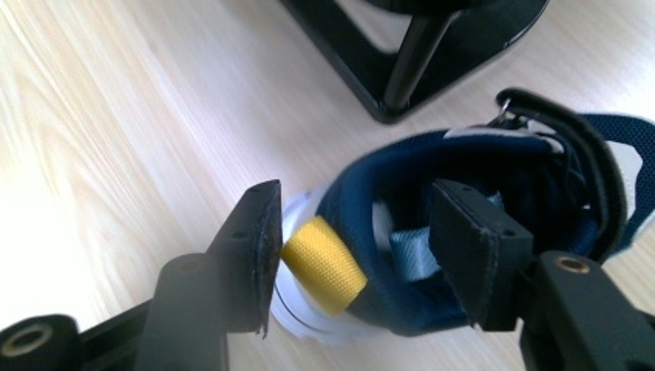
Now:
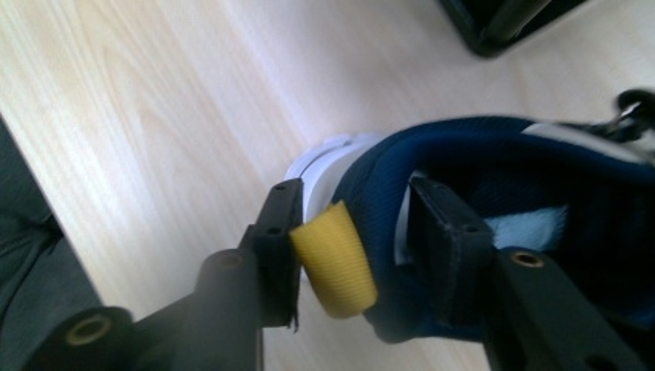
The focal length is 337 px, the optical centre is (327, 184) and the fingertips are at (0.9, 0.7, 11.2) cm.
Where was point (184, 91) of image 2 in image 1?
[118, 162]
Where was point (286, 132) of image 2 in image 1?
[214, 193]
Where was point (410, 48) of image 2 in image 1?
[323, 118]
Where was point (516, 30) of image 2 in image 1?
[406, 98]
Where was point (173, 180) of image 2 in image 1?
[100, 245]
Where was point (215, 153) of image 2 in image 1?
[144, 218]
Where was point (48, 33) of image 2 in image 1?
out of view
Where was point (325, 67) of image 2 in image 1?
[250, 135]
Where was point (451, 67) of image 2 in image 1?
[360, 132]
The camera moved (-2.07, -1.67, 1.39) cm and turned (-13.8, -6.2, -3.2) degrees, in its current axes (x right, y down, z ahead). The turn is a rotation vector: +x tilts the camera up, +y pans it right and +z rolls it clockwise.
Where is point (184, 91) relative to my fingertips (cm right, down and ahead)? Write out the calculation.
Same point in image 1: (118, 162)
Lens distortion: small, but the parallax is too slight for a reliable depth
Depth by eye ~ 18.8 cm
Right of the camera = (x - centre x) * depth / focal length = (184 - 327) * 18.8 / 337 = -8.0 cm
Down from the camera = (y - centre y) * depth / focal length = (91 - 184) * 18.8 / 337 = -5.2 cm
Offset = (right, down, depth) - fingertips = (-8.0, -5.2, 18.8) - (0.9, 0.7, 11.2) = (-8.9, -5.9, 7.6) cm
Between the fingers? no
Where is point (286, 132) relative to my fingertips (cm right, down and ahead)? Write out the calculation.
Same point in image 1: (214, 193)
Lens distortion: small
With the camera's turn undone = (214, 193) rotated by (13.8, 6.2, 3.2) degrees = (253, 106)
Disparity in x = 253 - 286 = -33 px
Pixels from centre = 253 - 327 = -74 px
Depth = (focal length * move right - pixels from centre * move ahead) / disparity = (337 * (-2.07) - (-74) * 1.39) / (-33) = (-697.59 - (-102.86)) / (-33) = -594.73 / (-33) = 18.0 cm
Right of the camera = (x - centre x) * depth / focal length = (286 - 327) * 18.0 / 337 = -2.2 cm
Down from the camera = (y - centre y) * depth / focal length = (132 - 184) * 18.0 / 337 = -2.8 cm
Offset = (right, down, depth) - fingertips = (-2.2, -2.8, 18.0) - (0.9, 0.7, 11.2) = (-3.1, -3.5, 6.8) cm
Between the fingers? no
